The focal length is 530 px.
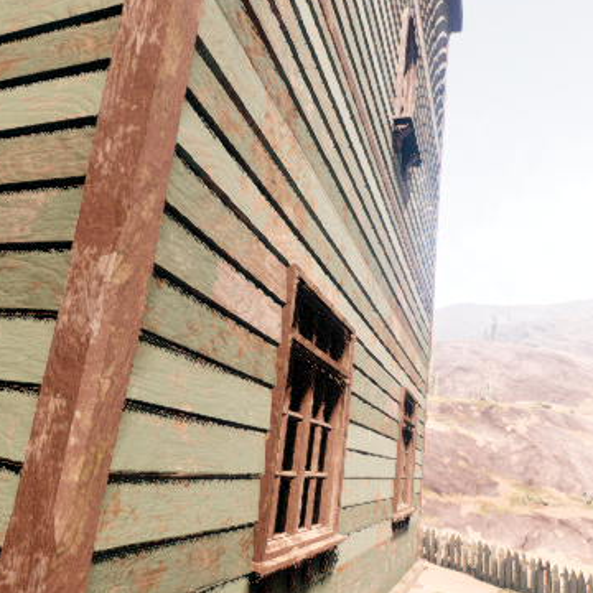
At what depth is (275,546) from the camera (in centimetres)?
264

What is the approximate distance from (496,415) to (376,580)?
30660mm

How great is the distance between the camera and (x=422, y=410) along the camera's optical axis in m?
8.50

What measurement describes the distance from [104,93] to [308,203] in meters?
1.55

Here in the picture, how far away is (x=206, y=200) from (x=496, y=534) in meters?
22.6

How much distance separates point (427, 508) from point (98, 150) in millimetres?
24375

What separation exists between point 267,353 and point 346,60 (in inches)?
92.8

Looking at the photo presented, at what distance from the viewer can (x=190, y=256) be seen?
1866 mm

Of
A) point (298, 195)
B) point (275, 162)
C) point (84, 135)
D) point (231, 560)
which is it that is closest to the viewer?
point (84, 135)

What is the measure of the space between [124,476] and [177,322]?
53 centimetres

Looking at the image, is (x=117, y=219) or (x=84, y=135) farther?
(x=84, y=135)

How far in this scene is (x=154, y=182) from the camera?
1.61 m

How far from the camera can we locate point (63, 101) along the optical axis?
1753 millimetres

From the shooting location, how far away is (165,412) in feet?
5.69

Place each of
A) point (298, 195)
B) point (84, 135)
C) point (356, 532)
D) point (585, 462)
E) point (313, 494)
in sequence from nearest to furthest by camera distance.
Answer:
point (84, 135)
point (298, 195)
point (313, 494)
point (356, 532)
point (585, 462)

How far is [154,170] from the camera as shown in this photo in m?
1.61

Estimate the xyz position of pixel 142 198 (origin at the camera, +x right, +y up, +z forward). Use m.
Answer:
(-0.46, 0.29, 1.56)

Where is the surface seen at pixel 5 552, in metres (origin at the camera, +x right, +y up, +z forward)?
(-0.74, -0.65, 1.26)

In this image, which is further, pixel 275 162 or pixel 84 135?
pixel 275 162

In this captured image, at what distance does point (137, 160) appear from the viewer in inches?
60.7

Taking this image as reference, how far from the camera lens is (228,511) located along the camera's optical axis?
7.03 feet

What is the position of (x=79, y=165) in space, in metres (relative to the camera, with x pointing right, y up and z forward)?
(-0.68, 0.40, 1.63)

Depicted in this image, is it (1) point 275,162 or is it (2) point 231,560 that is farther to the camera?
(1) point 275,162
